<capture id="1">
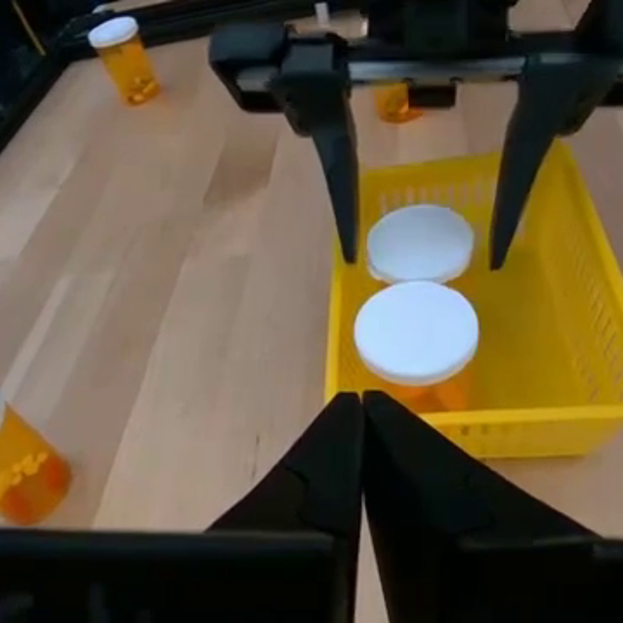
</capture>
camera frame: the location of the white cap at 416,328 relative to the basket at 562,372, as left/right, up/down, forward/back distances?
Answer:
Left by 3.0 inches / up by 0.8 inches / back by 1.8 inches.
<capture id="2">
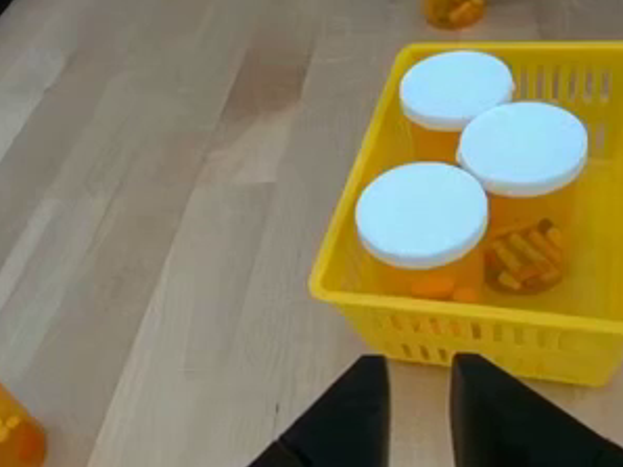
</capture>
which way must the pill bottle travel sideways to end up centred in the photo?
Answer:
Left.
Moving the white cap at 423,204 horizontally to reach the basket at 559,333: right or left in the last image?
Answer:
Right.
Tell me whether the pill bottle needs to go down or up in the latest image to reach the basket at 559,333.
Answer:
Down.
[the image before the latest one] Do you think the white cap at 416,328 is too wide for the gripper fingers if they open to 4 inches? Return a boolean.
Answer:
False
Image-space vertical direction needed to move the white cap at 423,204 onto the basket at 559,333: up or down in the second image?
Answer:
Down.
